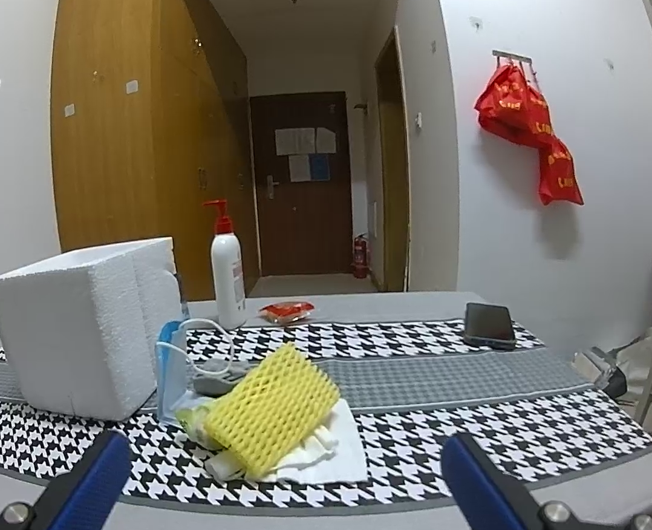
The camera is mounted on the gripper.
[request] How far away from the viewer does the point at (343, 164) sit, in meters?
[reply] Measured from the camera, the point at (343, 164) is 3.97 metres away.
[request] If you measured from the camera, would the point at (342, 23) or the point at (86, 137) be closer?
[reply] The nearer to the camera, of the point at (342, 23) and the point at (86, 137), is the point at (86, 137).
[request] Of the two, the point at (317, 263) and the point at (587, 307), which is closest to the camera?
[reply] Checking the point at (317, 263) against the point at (587, 307), the one with less depth is the point at (587, 307).
